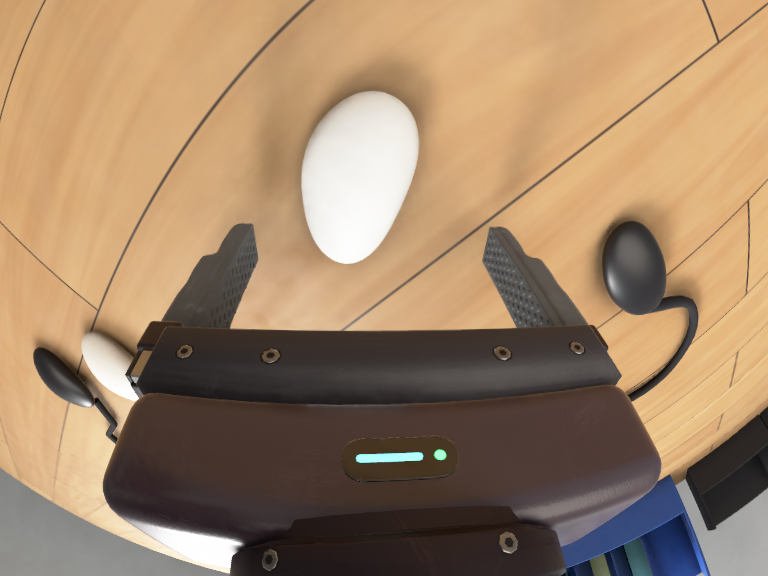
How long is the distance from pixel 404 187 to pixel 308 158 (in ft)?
0.14

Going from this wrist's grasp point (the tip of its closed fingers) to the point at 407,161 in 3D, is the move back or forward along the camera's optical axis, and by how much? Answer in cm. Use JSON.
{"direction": "back", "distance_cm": 2.4}

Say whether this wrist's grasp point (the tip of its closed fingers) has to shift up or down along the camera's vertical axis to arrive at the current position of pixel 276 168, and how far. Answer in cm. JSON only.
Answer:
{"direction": "up", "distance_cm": 3.6}

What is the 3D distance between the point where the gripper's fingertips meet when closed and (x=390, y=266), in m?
0.04

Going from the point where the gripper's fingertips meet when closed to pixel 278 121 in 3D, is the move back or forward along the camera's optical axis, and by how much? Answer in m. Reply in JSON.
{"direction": "back", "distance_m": 0.018}

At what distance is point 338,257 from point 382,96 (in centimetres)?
7.8

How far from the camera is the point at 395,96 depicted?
5.55 inches

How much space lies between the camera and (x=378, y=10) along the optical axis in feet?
0.38

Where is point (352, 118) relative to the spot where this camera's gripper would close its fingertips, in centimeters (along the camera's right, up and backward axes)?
(-0.7, 4.7, 3.2)

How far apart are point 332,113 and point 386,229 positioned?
5.7cm

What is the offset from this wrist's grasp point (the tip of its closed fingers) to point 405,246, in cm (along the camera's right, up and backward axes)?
(1.7, 0.1, -2.5)

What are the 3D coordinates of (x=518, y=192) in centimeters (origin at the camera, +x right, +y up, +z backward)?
(7.1, 5.0, -17.1)

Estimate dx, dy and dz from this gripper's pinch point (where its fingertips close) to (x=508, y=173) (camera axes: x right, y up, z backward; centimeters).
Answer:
(6.9, 3.7, -0.3)

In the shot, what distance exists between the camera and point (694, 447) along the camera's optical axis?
0.52 meters

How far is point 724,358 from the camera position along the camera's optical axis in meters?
0.30

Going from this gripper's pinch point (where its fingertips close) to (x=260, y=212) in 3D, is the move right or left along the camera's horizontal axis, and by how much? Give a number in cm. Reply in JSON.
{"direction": "left", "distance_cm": 5.8}

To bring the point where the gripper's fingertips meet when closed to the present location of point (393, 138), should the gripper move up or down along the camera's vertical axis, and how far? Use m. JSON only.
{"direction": "up", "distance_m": 0.038}

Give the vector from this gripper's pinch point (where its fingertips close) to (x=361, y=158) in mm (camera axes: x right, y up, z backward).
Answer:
(-4, 30, 28)

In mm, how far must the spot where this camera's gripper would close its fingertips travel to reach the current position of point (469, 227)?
56

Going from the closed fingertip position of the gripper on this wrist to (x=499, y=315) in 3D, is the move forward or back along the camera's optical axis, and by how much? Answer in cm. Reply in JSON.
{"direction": "forward", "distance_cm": 5.9}
